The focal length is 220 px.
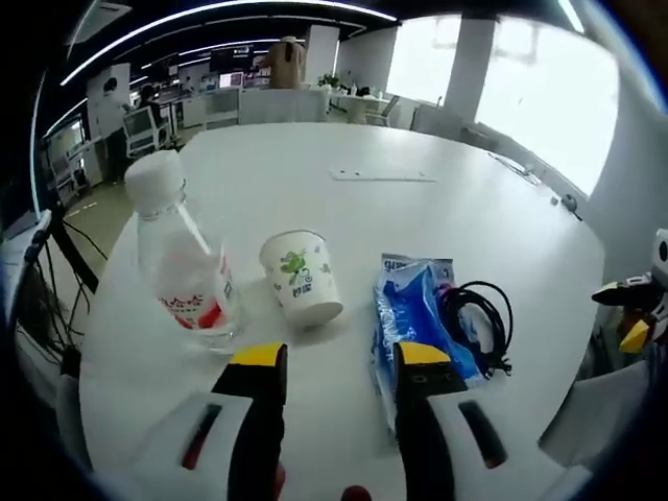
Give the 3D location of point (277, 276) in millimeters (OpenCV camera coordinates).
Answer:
(-57, 24, 192)

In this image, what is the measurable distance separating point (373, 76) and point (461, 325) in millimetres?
5644

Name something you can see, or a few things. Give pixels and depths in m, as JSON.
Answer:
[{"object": "upright bottle", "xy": [180, 261], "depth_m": 0.094}, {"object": "paper cup", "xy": [301, 277], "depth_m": 0.185}]

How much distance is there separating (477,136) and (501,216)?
2.091 meters

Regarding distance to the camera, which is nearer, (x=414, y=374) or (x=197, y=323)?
(x=414, y=374)

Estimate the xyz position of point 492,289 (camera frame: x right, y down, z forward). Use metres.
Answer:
(0.234, 0.063, 0.278)

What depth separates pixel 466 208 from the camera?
456mm

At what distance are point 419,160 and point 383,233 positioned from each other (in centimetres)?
45.9

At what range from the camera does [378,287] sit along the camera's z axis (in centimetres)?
22.5

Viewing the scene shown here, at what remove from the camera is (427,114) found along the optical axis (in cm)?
191.7

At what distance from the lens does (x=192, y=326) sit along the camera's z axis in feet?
0.401

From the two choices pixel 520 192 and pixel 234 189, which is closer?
pixel 234 189

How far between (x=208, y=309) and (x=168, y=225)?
0.195 ft

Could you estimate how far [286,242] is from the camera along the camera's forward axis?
0.670ft

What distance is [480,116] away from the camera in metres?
2.102

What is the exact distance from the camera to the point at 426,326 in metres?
0.185

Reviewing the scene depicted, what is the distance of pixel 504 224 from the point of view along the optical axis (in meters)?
0.440

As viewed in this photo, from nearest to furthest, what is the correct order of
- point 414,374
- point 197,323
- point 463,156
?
point 414,374 → point 197,323 → point 463,156
